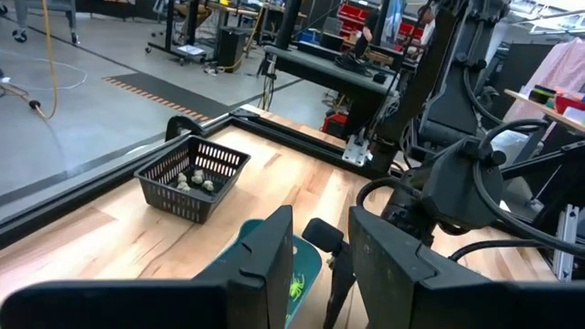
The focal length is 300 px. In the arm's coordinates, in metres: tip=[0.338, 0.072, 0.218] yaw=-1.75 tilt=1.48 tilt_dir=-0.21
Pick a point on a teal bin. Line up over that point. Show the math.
Teal bin: at (305, 259)
Going straight down, the gripper lands: below the image
Error right in the image: about 0.052 m
Error up in the image: about 0.170 m
Image right, in the arm's axes = (cos(yaw), sin(yaw)) = (cos(-1.75), sin(-1.75)) = (-0.178, -0.984)
Image up, in the arm's axes = (-sin(yaw), cos(yaw)) = (0.984, -0.178)
Move = error right * image right + error up * image up = 0.052 * (-0.178, -0.984) + 0.170 * (0.984, -0.178) = (0.158, -0.081) m
New position = tip + move = (0.338, 0.072) + (0.158, -0.081) = (0.496, -0.009) m
Length of the move = sqrt(0.158^2 + (-0.081)^2) = 0.178 m
Lined up before moving (within 0.02 m)? 0.178 >= 0.02, so no
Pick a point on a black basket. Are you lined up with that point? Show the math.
Black basket: at (197, 154)
Going straight down, the gripper lands: below the image
Error right in the image: about -0.133 m
Error up in the image: about 0.379 m
Image right, in the arm's axes = (cos(yaw), sin(yaw)) = (cos(-1.75), sin(-1.75)) = (-0.178, -0.984)
Image up, in the arm's axes = (-sin(yaw), cos(yaw)) = (0.984, -0.178)
Move = error right * image right + error up * image up = -0.133 * (-0.178, -0.984) + 0.379 * (0.984, -0.178) = (0.397, 0.063) m
New position = tip + move = (0.338, 0.072) + (0.397, 0.063) = (0.735, 0.135) m
Length of the move = sqrt(0.397^2 + 0.063^2) = 0.402 m
Lined up (within 0.02 m)? 0.402 >= 0.02, so no
